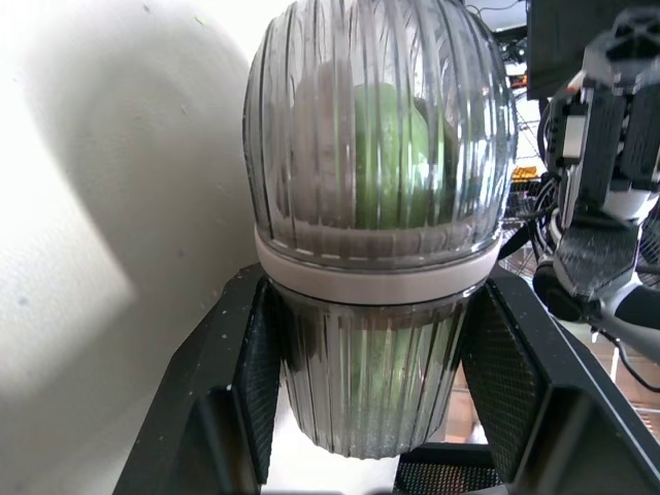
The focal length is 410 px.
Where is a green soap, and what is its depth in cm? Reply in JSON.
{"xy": [404, 144], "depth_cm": 5.7}
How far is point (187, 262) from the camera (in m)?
0.09
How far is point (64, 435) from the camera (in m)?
0.07
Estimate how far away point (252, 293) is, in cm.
7.2
